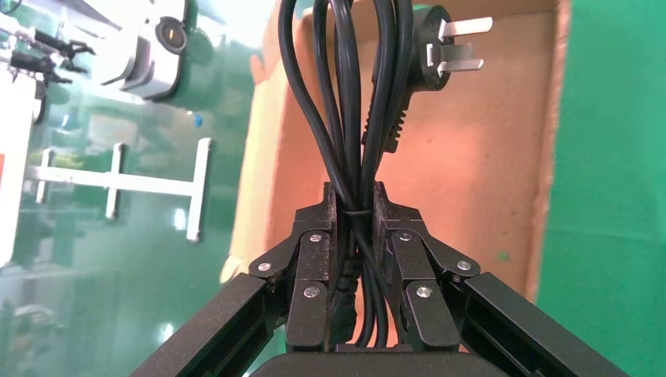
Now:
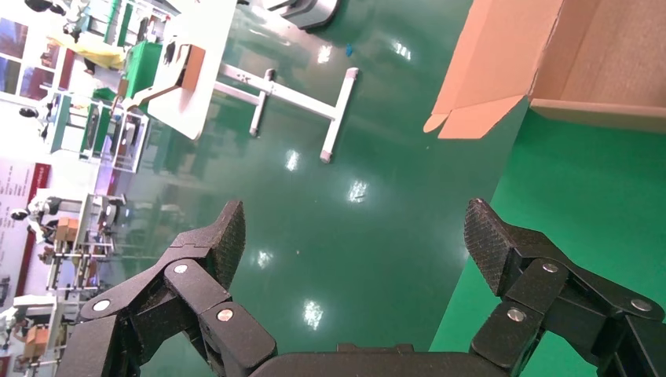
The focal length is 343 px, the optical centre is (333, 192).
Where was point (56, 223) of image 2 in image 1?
out of view
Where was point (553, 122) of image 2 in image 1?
hidden
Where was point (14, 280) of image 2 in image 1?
out of view
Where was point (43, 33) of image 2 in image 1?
out of view
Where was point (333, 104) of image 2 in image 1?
[190, 180]
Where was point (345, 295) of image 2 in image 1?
out of view
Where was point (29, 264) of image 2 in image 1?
out of view
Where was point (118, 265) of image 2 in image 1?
out of view
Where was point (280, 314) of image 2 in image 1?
out of view
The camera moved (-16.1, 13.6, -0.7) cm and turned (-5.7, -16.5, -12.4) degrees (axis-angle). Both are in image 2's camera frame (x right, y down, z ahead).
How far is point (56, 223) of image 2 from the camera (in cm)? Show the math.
Same point in image 1: out of view, so can't triangulate
Depth ≈ 449.1 cm
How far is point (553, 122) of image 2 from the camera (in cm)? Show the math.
Same point in image 1: hidden, so can't triangulate
Depth ≈ 33.7 cm
